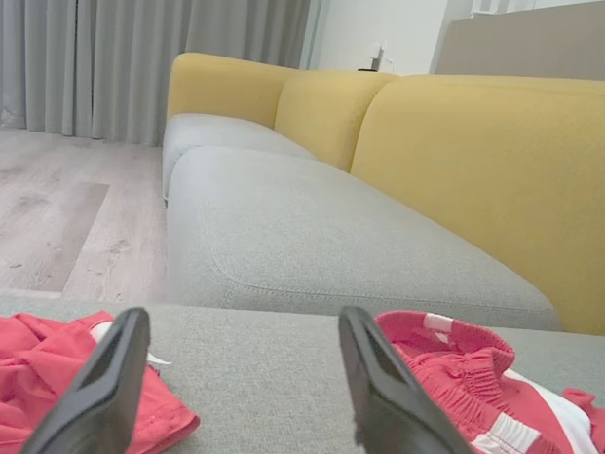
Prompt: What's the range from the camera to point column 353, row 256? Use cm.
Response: 70.9 cm

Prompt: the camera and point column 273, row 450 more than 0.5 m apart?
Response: no

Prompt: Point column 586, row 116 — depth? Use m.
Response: 0.864 m

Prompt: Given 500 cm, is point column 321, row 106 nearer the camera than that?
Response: yes

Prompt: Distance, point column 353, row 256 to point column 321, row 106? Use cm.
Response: 148.2 cm

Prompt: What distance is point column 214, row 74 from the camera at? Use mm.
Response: 2762 mm

